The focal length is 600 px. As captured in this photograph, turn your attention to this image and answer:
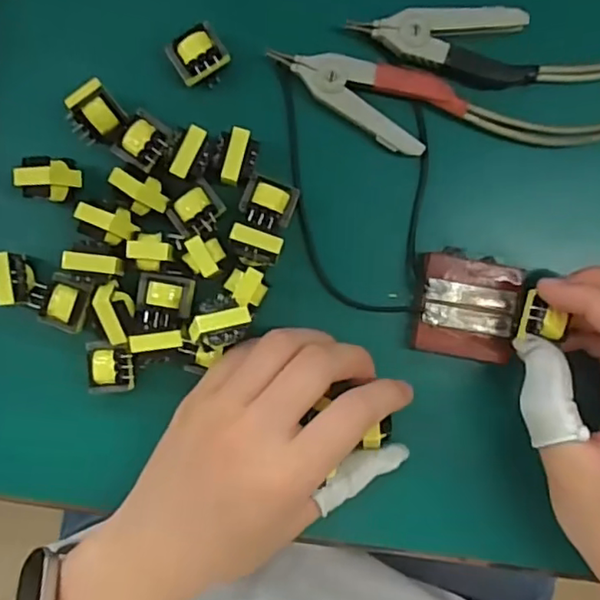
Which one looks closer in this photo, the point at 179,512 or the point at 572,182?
the point at 179,512

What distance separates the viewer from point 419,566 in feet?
1.393

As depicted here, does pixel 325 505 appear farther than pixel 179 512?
Yes

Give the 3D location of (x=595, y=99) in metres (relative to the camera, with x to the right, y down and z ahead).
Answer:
(0.147, -0.100, 0.301)

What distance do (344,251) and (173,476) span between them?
13.5 cm

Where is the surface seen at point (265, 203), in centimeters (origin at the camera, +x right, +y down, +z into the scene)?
(-1.6, -4.6, 28.6)

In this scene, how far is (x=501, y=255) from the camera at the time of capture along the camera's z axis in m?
0.306

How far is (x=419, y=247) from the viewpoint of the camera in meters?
0.303

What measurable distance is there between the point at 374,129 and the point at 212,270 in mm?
104

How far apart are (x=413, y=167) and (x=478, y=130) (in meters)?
0.038

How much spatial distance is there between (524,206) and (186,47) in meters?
0.185

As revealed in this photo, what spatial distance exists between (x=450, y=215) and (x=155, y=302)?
0.153 m

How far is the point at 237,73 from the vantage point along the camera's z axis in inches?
11.81

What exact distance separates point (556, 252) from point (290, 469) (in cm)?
17.7

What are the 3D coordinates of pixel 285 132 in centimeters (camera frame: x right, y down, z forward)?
(-0.7, -8.4, 30.2)

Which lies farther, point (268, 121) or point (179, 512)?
point (268, 121)

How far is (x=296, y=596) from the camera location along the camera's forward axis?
0.395 meters

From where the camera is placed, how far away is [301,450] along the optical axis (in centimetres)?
24.6

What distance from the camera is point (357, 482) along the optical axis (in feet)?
0.936

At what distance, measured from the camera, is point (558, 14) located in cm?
41.5

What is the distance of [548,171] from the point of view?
1.011 feet
